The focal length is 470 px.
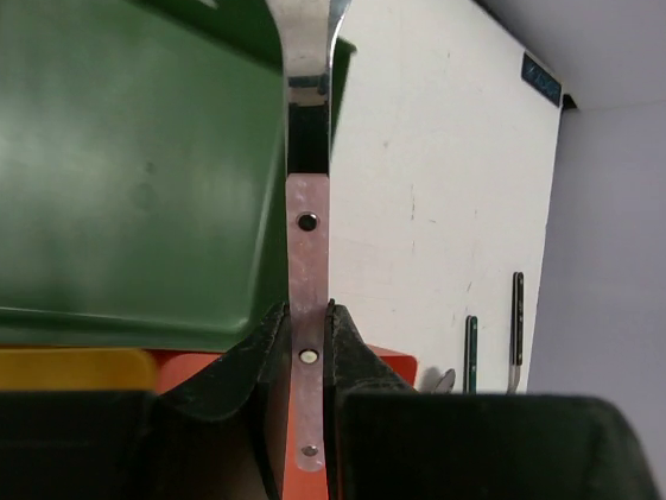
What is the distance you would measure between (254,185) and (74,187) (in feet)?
0.37

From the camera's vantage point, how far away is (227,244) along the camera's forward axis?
31.3 centimetres

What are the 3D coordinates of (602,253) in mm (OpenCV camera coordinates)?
(362, 5, 625)

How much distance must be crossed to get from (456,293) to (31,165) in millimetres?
397

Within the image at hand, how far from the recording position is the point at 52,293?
0.25 meters

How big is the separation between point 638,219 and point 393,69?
15.99 inches

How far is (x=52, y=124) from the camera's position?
243mm

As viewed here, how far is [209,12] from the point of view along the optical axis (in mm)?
276

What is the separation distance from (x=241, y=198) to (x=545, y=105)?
1.531ft

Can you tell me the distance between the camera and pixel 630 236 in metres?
0.60

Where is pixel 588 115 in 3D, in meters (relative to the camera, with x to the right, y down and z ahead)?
(0.364, -0.191, 0.669)

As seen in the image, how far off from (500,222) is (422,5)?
0.25m

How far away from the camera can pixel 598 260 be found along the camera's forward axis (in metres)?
0.63

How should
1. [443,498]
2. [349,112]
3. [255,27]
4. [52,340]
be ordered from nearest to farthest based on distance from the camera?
1. [443,498]
2. [52,340]
3. [255,27]
4. [349,112]

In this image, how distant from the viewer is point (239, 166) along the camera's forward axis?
0.32 m

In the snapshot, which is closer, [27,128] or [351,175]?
[27,128]

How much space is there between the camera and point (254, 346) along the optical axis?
0.339 ft

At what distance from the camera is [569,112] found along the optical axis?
2.260ft

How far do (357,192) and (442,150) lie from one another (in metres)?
0.12

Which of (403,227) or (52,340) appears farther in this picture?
(403,227)

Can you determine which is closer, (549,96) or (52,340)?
(52,340)

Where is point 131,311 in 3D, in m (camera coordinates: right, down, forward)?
(-0.120, 0.037, 0.275)

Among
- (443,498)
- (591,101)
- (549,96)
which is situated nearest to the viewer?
(443,498)
